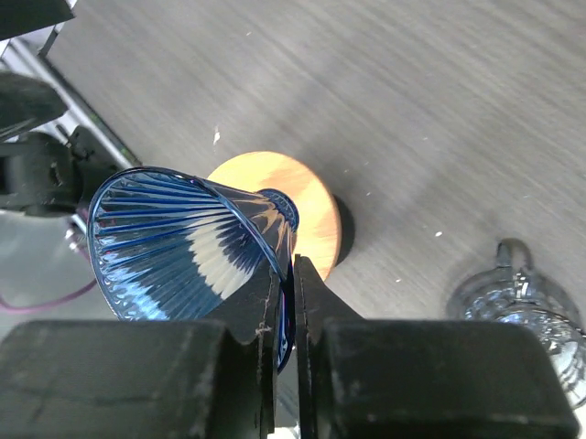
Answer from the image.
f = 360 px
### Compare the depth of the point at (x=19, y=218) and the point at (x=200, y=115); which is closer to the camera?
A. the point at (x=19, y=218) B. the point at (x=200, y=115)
B

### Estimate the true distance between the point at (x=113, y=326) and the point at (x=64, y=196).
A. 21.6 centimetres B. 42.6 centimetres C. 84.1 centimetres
B

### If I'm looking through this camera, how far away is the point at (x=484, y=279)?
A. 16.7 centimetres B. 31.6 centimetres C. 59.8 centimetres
B

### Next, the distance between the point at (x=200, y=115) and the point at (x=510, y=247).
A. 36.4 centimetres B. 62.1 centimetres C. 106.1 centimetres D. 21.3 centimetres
A

